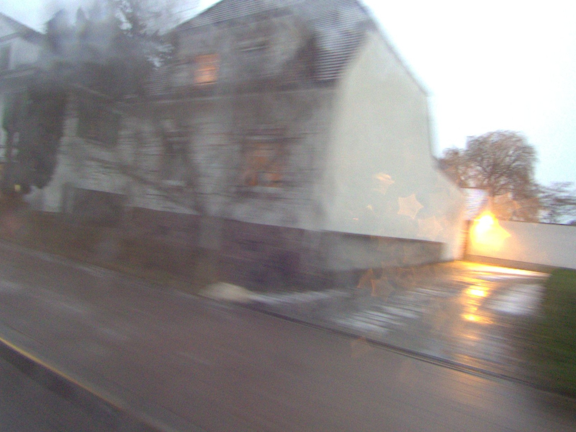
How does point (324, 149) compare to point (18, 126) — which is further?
point (18, 126)

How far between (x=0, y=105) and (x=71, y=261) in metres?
15.7

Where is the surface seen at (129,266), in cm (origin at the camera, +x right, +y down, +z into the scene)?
(-299, 92, 653)

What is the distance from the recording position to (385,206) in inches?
473

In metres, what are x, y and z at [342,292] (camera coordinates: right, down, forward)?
(1.15, 1.55, 7.47)

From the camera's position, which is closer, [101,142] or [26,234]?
[101,142]

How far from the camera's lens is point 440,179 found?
687 inches

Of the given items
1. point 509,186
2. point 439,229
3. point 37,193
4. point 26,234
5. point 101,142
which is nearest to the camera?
point 101,142

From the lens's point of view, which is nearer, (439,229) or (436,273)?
(436,273)

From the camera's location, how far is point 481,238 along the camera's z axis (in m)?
26.1

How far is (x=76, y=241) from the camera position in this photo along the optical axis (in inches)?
297

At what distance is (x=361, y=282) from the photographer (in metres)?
9.26

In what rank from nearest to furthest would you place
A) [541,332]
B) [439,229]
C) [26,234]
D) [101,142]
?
[541,332] < [101,142] < [26,234] < [439,229]

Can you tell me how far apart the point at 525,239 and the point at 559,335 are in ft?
81.1

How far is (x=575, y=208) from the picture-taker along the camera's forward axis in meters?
30.8

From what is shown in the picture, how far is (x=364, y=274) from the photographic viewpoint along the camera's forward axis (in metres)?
10.4

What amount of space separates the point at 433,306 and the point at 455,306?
621 mm

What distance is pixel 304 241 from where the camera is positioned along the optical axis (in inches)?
357

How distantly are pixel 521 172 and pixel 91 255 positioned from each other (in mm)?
63898

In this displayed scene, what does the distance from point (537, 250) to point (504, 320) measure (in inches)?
840

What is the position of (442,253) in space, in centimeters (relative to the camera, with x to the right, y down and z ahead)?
(802, 191, 1891)

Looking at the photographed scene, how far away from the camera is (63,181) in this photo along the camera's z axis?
16567 millimetres

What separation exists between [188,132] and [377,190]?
7.04 metres
